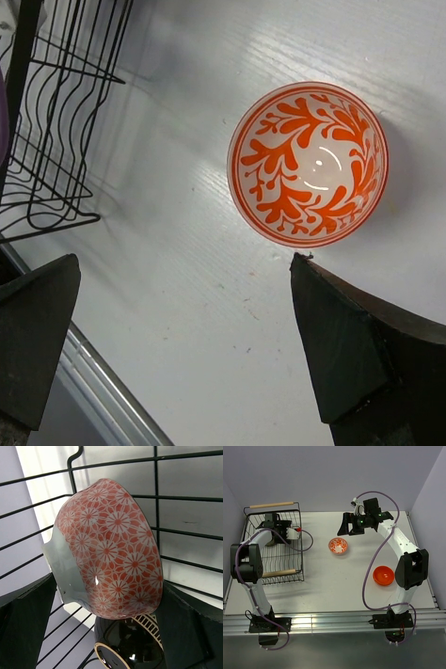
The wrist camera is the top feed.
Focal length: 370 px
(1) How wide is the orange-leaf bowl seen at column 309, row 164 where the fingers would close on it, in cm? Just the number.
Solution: 11.3
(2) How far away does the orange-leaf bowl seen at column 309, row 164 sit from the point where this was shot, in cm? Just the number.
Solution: 29.9
